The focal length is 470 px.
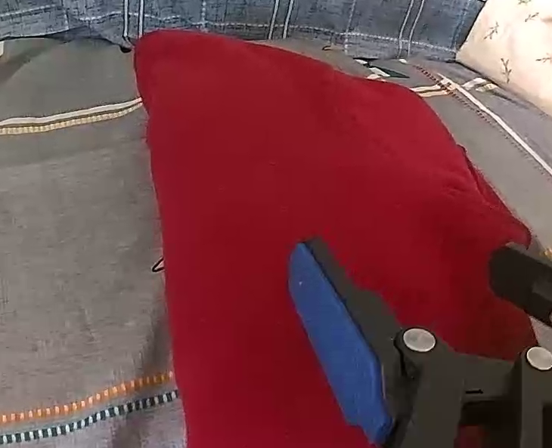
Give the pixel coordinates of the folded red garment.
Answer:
[300,231]

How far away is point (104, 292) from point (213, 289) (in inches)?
3.08

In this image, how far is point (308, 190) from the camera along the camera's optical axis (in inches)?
7.56

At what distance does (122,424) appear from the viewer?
18.0 centimetres

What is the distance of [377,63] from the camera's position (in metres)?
0.461

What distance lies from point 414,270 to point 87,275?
6.02 inches

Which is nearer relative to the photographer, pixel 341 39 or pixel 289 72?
pixel 289 72

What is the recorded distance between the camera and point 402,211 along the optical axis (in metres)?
0.191

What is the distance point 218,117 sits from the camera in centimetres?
21.8

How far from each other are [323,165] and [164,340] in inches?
4.18

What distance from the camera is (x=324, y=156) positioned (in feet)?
0.686

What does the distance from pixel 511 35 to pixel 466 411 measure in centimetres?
47.6

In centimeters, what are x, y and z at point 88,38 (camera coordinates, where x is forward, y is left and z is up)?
(37.2, 16.6, 16.7)

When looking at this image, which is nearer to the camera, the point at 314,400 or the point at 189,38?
the point at 314,400

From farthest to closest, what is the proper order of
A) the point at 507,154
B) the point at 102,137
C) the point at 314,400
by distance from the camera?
1. the point at 507,154
2. the point at 102,137
3. the point at 314,400

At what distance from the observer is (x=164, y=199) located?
0.198 meters

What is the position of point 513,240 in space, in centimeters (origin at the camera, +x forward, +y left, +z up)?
(19.2, -10.8, -1.3)

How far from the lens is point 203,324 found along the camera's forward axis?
163 mm
